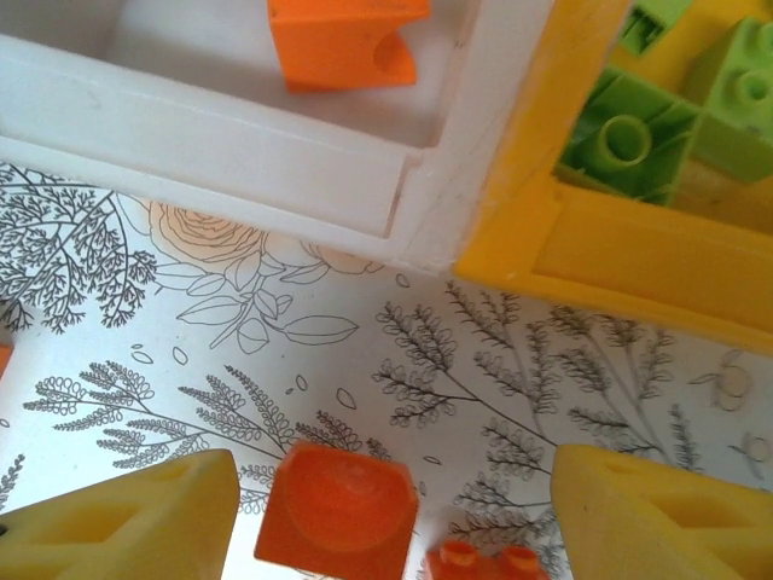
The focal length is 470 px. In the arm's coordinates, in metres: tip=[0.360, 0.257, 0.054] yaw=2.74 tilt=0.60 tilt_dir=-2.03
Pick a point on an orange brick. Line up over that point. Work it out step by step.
Orange brick: at (337, 514)
Where the gripper would land: (388, 440)
Error right in the image ≈ -0.013 m
Error up in the image ≈ -0.013 m
Image right, in the arm's axes = (cos(yaw), sin(yaw)) = (cos(2.74), sin(2.74)) = (-0.920, 0.391)
Image up, in the arm's axes = (-sin(yaw), cos(yaw)) = (-0.391, -0.920)
Move = error right · image right + error up · image up = -0.013 · (-0.920, 0.391) + (-0.013) · (-0.391, -0.920) = (0.017, 0.007) m
Target = tip + move = (0.360, 0.257) + (0.017, 0.007) = (0.377, 0.264) m
Distance to move = √(0.017² + 0.007²) = 0.018 m
Lined up to begin with (within 0.02 m)? 0.018 < 0.02, so yes
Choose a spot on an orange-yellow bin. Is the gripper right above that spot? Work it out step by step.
Orange-yellow bin: at (628, 260)
Where the gripper would land: (388, 440)
Error right in the image ≈ 0.050 m
Error up in the image ≈ 0.042 m
Image right, in the arm's axes = (cos(yaw), sin(yaw)) = (cos(2.74), sin(2.74)) = (-0.920, 0.391)
Image up, in the arm's axes = (-sin(yaw), cos(yaw)) = (-0.391, -0.920)
Move = error right · image right + error up · image up = 0.050 · (-0.920, 0.391) + 0.042 · (-0.391, -0.920) = (-0.062, -0.019) m
Target = tip + move = (0.360, 0.257) + (-0.062, -0.019) = (0.298, 0.238) m
Distance to move = √((-0.062)² + (-0.019)²) = 0.065 m
Lined up (within 0.02 m)? 0.065 ≥ 0.02, so no
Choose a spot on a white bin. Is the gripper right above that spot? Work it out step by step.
White bin: at (242, 145)
Where the gripper would land: (388, 440)
Error right in the image ≈ -0.031 m
Error up in the image ≈ 0.066 m
Image right, in the arm's axes = (cos(yaw), sin(yaw)) = (cos(2.74), sin(2.74)) = (-0.920, 0.391)
Image up, in the arm's axes = (-sin(yaw), cos(yaw)) = (-0.391, -0.920)
Move = error right · image right + error up · image up = -0.031 · (-0.920, 0.391) + 0.066 · (-0.391, -0.920) = (0.003, -0.073) m
Target = tip + move = (0.360, 0.257) + (0.003, -0.073) = (0.363, 0.184) m
Distance to move = √(0.003² + (-0.073)²) = 0.073 m
Lined up (within 0.02 m)? 0.073 ≥ 0.02, so no
